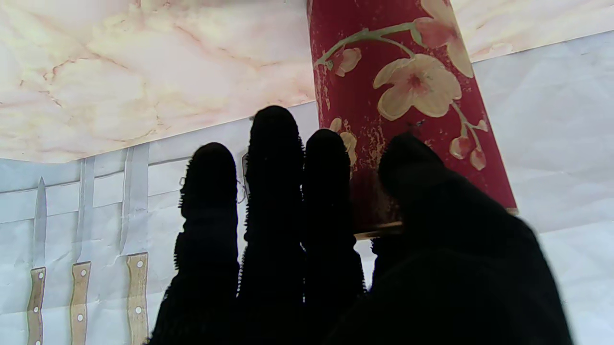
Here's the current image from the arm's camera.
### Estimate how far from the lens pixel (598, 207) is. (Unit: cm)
31.8

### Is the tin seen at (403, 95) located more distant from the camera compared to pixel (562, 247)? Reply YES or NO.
NO

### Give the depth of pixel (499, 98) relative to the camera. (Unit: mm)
371

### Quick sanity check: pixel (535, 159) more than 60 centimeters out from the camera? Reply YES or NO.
NO

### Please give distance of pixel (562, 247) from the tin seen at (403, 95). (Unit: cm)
34.4

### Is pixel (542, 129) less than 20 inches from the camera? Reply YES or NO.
YES

